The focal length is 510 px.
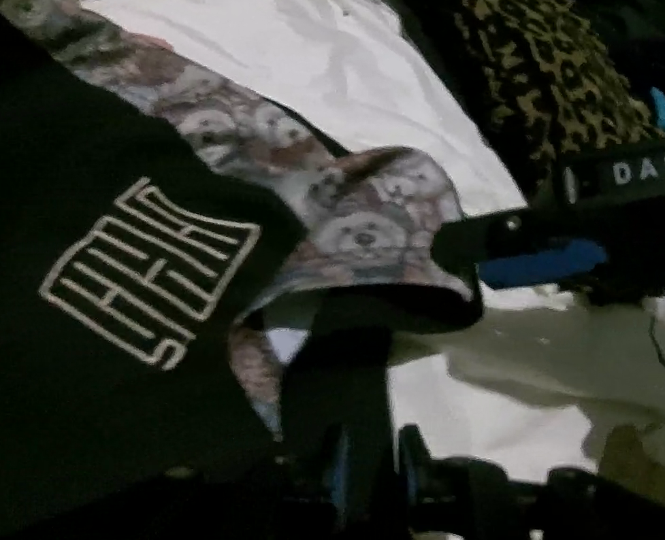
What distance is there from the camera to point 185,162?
9.70 inches

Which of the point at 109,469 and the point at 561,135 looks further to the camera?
the point at 561,135

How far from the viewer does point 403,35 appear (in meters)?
0.363

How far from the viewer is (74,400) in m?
0.175

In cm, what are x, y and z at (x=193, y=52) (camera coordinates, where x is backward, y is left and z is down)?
(-30.3, 9.2, -14.4)

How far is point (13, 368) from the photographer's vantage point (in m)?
0.172

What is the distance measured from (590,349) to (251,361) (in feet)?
0.623

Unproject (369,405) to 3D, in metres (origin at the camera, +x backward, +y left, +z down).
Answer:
(-0.209, -0.016, 0.057)

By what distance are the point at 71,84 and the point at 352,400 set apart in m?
0.230

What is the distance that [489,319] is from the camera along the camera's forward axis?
0.833 feet

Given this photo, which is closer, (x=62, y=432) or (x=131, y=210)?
(x=62, y=432)

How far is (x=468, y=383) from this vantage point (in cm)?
23.3

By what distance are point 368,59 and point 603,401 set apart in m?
0.277

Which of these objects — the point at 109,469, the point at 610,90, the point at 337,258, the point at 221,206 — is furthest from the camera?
the point at 610,90

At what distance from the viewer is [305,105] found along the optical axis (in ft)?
1.000

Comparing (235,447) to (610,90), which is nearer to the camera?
(235,447)

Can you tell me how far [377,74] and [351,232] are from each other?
173mm

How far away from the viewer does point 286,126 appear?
272 millimetres

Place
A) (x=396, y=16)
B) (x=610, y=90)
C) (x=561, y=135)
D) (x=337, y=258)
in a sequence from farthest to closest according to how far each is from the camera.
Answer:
(x=396, y=16) > (x=610, y=90) > (x=561, y=135) > (x=337, y=258)

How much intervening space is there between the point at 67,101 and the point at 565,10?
406 mm

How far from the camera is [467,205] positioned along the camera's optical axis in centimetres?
29.3

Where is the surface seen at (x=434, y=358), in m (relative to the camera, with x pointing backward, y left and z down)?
(-0.233, -0.048, 0.042)

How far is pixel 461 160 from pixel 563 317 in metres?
0.115
